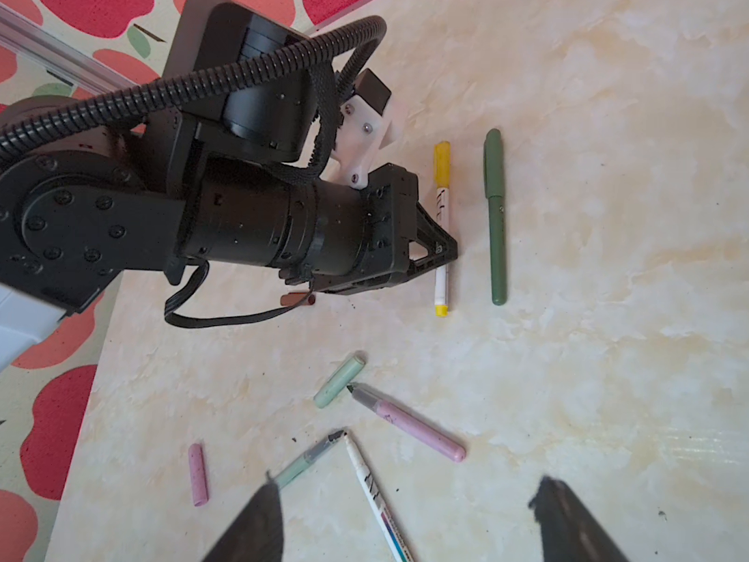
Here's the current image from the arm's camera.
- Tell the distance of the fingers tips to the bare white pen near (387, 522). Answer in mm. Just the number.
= 282
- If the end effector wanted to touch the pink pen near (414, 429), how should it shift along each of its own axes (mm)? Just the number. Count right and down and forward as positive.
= [+7, +186, +189]
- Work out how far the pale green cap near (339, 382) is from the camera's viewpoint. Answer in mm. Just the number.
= 401
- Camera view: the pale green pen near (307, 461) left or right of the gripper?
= left
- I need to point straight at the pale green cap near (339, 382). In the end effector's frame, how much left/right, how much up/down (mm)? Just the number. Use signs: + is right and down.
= [-57, +193]
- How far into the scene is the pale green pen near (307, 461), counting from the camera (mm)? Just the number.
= 396
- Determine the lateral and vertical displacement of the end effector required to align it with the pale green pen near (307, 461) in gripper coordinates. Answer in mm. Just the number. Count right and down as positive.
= [-85, +248]
